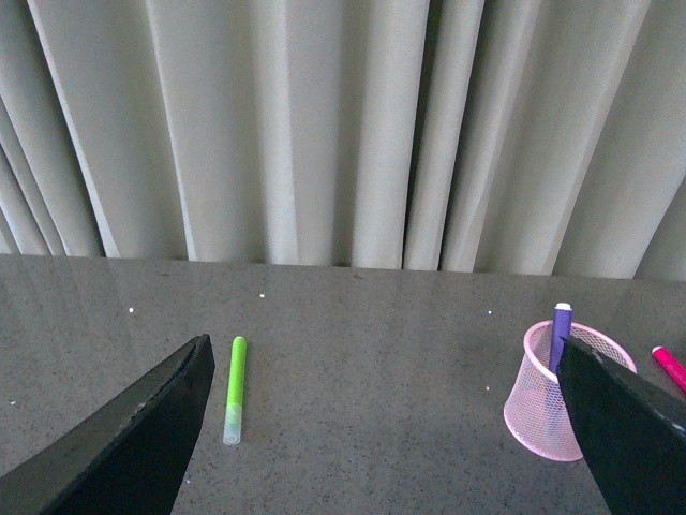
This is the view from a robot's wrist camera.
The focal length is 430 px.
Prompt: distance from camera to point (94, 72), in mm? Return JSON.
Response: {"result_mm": 517}

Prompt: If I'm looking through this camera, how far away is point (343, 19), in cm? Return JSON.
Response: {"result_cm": 49.8}

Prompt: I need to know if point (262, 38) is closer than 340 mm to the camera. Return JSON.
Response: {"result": false}

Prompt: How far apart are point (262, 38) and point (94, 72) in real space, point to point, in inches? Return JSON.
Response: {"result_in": 8.2}

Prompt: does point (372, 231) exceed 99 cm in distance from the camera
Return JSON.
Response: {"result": false}

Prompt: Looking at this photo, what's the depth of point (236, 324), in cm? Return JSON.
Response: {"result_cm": 53.5}

